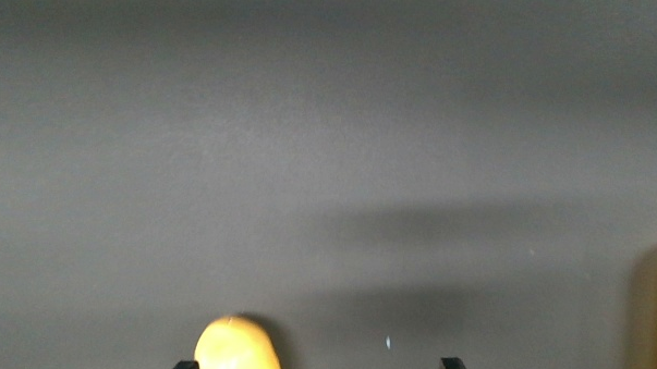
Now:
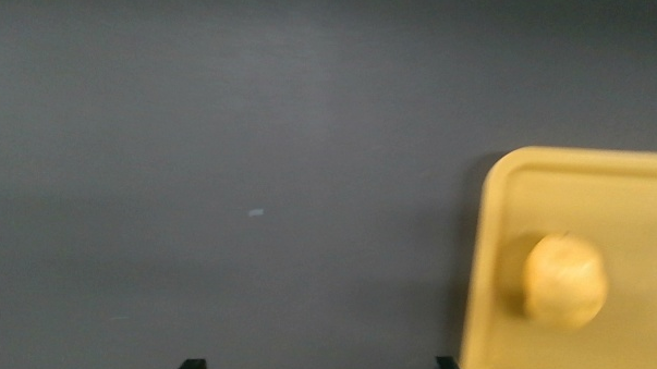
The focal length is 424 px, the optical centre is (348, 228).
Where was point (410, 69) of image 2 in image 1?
[564, 163]
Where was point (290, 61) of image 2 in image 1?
[421, 164]
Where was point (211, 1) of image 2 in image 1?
[320, 101]
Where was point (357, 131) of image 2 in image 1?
[507, 238]
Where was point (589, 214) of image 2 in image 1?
out of view
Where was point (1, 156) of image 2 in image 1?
[36, 311]
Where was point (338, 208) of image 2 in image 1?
[486, 330]
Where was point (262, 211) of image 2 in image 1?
[392, 344]
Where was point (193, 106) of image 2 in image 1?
[299, 226]
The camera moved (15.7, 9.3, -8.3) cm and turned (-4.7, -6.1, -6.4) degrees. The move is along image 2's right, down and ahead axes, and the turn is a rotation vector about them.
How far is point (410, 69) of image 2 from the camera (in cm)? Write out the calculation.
Match in image 1: (564, 163)
Lens distortion: small
Corrected for the turn = (564, 163) rotated by (4.7, 6.1, 6.4) degrees = (637, 151)
Parallax in x = 637 - 410 = 227 px
Pixels from centre = 637 - 348 = 289 px
Depth = (focal length * move right - pixels from centre * move ahead) / parallax = (424 * 15.7 - 289 * (-8.3)) / 227 = (6656.8 - (-2398.7)) / 227 = 9055.5 / 227 = 39.9 cm
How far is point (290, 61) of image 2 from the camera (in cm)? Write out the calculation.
Match in image 1: (421, 164)
Lens distortion: small
Corrected for the turn = (421, 164) rotated by (4.7, 6.1, 6.4) degrees = (479, 137)
Parallax in x = 479 - 290 = 189 px
Pixels from centre = 479 - 348 = 131 px
Depth = (focal length * move right - pixels from centre * move ahead) / parallax = (424 * 15.7 - 131 * (-8.3)) / 189 = (6656.8 - (-1087.3)) / 189 = 7744.1 / 189 = 41.0 cm
